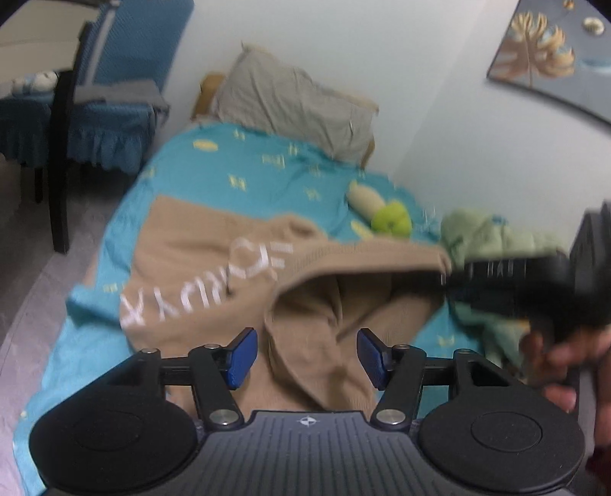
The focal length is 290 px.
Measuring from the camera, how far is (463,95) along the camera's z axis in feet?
3.657

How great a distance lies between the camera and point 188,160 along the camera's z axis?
0.589 metres

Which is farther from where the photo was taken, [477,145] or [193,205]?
[477,145]

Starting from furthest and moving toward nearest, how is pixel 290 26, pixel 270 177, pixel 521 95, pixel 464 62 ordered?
pixel 464 62, pixel 290 26, pixel 521 95, pixel 270 177

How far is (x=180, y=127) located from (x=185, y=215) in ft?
3.511

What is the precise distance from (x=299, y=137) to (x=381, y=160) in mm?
614

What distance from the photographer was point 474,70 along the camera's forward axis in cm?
103.2

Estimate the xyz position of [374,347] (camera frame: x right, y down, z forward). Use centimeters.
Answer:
(2.7, 3.4, 11.1)

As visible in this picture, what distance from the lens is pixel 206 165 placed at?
1.983ft

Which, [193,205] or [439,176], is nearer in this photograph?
[193,205]

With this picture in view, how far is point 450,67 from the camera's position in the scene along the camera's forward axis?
3.858ft

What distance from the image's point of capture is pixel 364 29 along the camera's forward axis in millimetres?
1007

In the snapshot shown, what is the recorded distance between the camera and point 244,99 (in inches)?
37.45

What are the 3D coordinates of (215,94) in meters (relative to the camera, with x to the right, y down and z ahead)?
(-0.387, -0.699, 0.964)

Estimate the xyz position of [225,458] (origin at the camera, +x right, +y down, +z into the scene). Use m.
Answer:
(-0.017, 0.038, 0.044)

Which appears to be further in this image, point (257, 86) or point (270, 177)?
point (257, 86)

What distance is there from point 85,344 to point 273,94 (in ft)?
3.524

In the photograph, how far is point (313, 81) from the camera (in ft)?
3.513

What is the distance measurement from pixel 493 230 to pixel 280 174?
0.543m

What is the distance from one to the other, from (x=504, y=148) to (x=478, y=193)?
0.790ft

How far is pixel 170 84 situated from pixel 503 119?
1514 mm

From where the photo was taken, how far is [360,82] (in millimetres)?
1187

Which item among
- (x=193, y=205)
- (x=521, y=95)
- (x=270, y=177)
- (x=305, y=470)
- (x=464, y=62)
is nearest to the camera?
(x=305, y=470)
